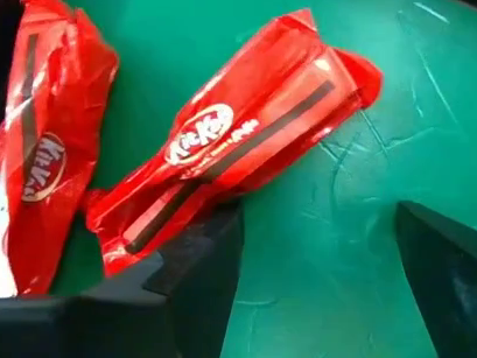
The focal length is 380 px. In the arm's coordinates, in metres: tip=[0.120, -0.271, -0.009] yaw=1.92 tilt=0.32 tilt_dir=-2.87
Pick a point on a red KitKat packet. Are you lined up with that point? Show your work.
Red KitKat packet: at (230, 133)
Spot straight below the gripper: (326, 217)
Error right in the image ~ -0.024 m
Error up in the image ~ 0.024 m
Image right, in the arm's axes = (cos(yaw), sin(yaw)) = (cos(1.92), sin(1.92)) = (-0.342, 0.940)
Image up, in the arm's axes = (-sin(yaw), cos(yaw)) = (-0.940, -0.342)
Move = error right * image right + error up * image up = -0.024 * (-0.342, 0.940) + 0.024 * (-0.940, -0.342) = (-0.014, -0.031) m
New position = tip + move = (0.120, -0.271) + (-0.014, -0.031) = (0.106, -0.302) m
Distance to move = sqrt((-0.014)**2 + (-0.031)**2) = 0.034 m
Lined up (within 0.02 m)? 0.034 >= 0.02, so no
